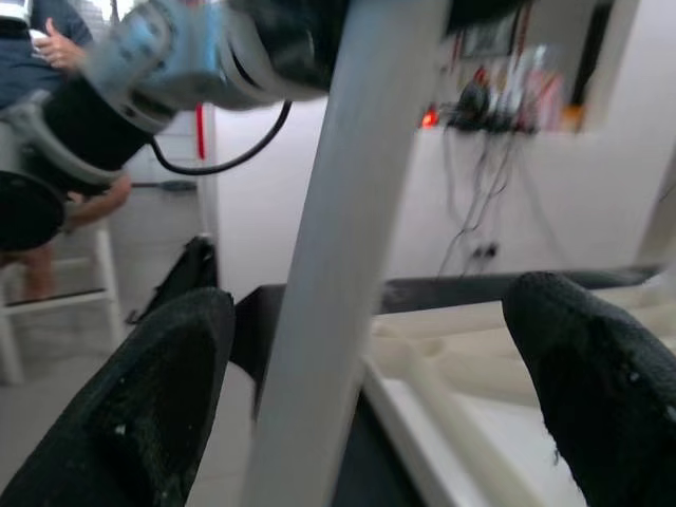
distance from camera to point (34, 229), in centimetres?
28.5 centimetres, roughly.

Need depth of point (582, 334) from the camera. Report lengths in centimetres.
7.4 centimetres from the camera.

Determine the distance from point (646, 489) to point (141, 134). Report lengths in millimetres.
Estimated: 300 millimetres.

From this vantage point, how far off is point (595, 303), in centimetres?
It's 7.9 centimetres away.

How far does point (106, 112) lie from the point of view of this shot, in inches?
It's 10.3 inches away.

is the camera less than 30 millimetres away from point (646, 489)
no

